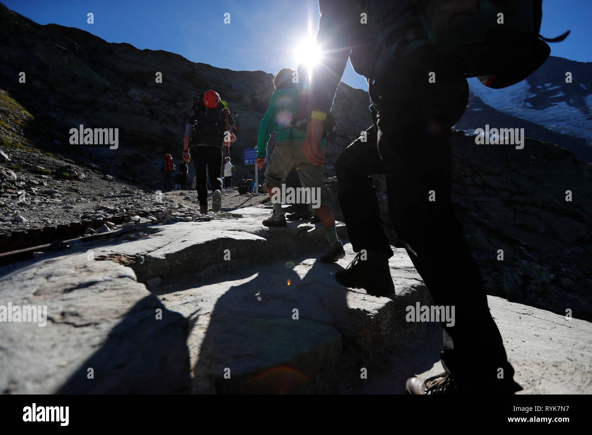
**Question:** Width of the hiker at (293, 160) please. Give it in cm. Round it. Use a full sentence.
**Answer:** The real-world width of the hiker at (293, 160) is close to 55 centimeters.

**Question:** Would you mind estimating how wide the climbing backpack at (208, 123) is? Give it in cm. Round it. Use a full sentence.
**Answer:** The breadth of the climbing backpack at (208, 123) is about 38 centimeters.

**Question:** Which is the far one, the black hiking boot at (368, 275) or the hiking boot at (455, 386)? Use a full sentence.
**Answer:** Between the black hiking boot at (368, 275) and the hiking boot at (455, 386), the greater distance from the camera belongs to the black hiking boot.

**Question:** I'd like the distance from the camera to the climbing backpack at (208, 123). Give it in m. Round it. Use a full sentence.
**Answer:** Measured from the camera, the climbing backpack at (208, 123) is 3.52 meters away.

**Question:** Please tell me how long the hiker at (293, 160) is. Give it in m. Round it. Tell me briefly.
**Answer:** The length of the hiker at (293, 160) is about 1.45 meters.

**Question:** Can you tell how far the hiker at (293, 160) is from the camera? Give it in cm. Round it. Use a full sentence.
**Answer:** The distance between the lens and the hiker at (293, 160) is 232 centimeters.

